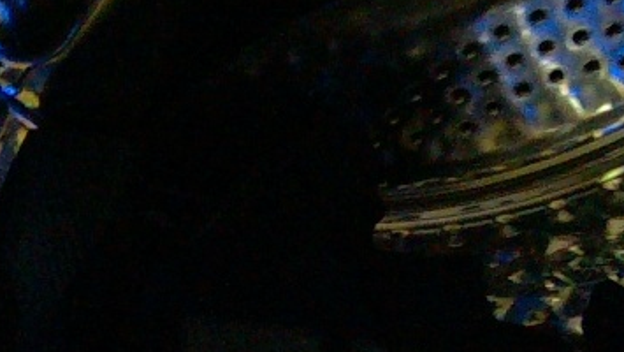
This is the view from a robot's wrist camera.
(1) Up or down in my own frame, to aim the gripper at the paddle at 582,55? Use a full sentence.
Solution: To aim directly at the paddle at 582,55, the end effector must shift, in its own frame, down.
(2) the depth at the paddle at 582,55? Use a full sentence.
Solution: The paddle at 582,55 lies at roughly 36.7 centimetres from the camera.
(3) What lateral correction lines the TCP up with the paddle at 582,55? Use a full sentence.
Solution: Measured left/right from the fingertips, the paddle at 582,55 sits 17.6 centimetres right.
